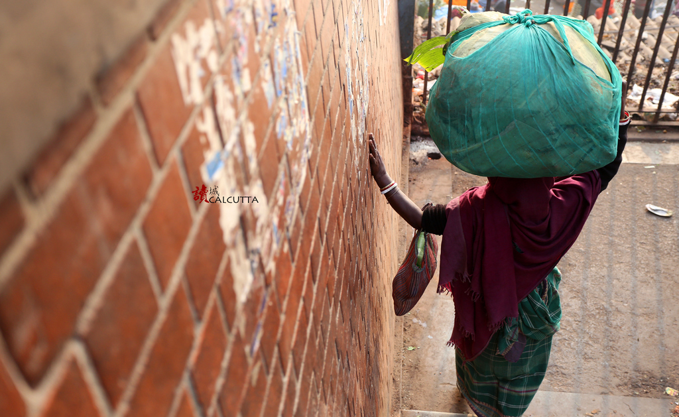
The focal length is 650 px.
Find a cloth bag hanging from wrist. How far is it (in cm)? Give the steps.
Pixel: (414, 272)
Opposite edges: (399, 315), (430, 203)
Span in the image = sqrt((430 - 399)**2 + (315 - 203)**2) = 116 px
Real span ~ 46.0 cm
Distance = focal length * real span / span in the image = 650 * 46.0 / 116 = 257.8 cm
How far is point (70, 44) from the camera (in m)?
0.90
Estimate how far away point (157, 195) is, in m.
1.02
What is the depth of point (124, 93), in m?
0.97
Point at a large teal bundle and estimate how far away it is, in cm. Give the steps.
Pixel: (526, 97)
Opposite edges: (432, 89), (619, 107)
Span in the image = sqrt((619 - 432)**2 + (107 - 89)**2) = 188 px
Real span ~ 59.6 cm
Distance = focal length * real span / span in the image = 650 * 59.6 / 188 = 206.1 cm
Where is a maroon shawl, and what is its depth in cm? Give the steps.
Pixel: (506, 248)
Opposite edges: (448, 343), (593, 170)
Span in the image = sqrt((593 - 448)**2 + (343 - 170)**2) = 226 px
Real span ~ 85.8 cm
Distance = focal length * real span / span in the image = 650 * 85.8 / 226 = 246.8 cm
